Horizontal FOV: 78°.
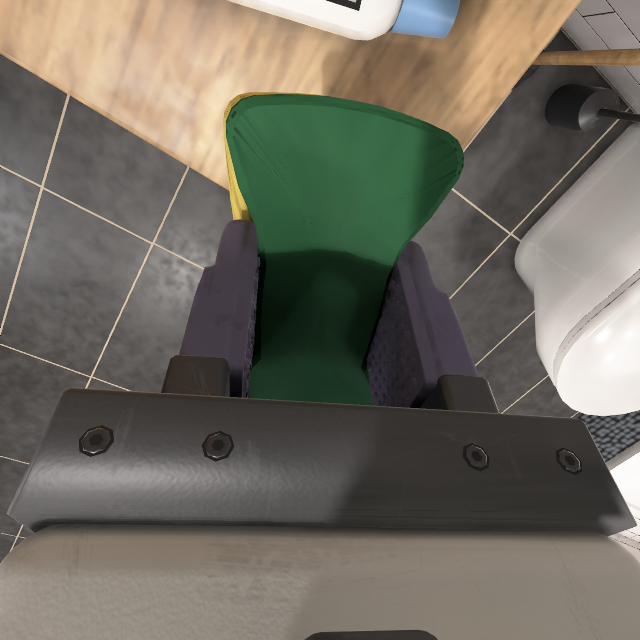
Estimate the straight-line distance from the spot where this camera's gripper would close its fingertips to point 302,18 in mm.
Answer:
141

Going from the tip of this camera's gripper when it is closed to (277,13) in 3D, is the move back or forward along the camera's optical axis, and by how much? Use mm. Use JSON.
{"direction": "forward", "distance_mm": 56}

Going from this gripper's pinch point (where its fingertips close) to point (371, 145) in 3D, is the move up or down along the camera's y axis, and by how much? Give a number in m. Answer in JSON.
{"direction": "up", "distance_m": 0.028}

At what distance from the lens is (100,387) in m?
1.429

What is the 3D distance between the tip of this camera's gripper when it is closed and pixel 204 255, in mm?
1115

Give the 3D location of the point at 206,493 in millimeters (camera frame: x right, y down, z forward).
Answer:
(-16, 25, 56)

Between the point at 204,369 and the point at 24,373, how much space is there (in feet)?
5.431

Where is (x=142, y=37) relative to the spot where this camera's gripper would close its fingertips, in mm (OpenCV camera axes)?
(-92, -133, 73)

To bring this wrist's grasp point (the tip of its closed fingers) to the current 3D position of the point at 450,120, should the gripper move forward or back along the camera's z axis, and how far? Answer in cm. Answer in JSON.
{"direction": "forward", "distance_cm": 10.6}

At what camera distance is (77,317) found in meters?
1.262

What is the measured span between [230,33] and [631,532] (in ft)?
10.026

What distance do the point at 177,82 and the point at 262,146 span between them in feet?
0.547

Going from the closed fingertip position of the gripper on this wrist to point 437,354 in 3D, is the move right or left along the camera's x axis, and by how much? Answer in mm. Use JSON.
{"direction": "right", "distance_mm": 28}

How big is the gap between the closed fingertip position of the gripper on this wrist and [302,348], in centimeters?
2.5

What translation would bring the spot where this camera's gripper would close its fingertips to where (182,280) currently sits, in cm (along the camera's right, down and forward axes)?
(-42.7, -10.8, 108.5)

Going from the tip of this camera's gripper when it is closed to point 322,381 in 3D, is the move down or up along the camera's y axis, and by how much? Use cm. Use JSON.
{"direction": "down", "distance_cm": 3.6}

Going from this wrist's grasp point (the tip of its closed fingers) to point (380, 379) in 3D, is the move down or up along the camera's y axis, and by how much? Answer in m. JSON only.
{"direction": "down", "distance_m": 0.033}

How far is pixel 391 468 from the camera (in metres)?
0.063

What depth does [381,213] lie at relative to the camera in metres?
0.104

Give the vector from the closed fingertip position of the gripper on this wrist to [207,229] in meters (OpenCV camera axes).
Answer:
(-0.325, -0.248, 1.001)
